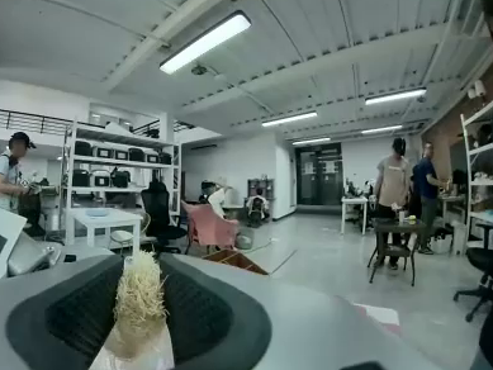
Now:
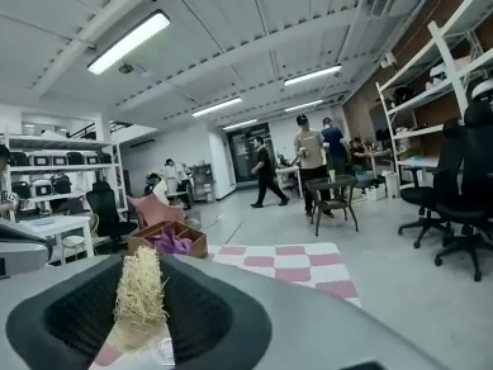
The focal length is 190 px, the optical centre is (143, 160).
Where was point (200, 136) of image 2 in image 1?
[267, 147]
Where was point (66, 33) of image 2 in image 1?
[141, 30]
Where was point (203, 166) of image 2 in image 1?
[265, 181]
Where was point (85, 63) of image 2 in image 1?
[158, 62]
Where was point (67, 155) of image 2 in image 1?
[129, 150]
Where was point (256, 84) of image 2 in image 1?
[334, 99]
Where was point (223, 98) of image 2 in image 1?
[297, 110]
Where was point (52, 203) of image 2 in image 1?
[107, 195]
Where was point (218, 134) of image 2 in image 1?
[286, 149]
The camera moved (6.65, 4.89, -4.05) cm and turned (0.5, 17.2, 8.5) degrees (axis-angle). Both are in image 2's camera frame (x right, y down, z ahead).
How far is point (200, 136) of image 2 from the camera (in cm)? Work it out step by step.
Same point in image 1: (267, 147)
Lens distortion: too large to triangulate
Depth by eye ≈ 525.8 cm
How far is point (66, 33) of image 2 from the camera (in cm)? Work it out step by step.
Same point in image 1: (141, 30)
Lens distortion: too large to triangulate
Depth by eye ≈ 200.6 cm
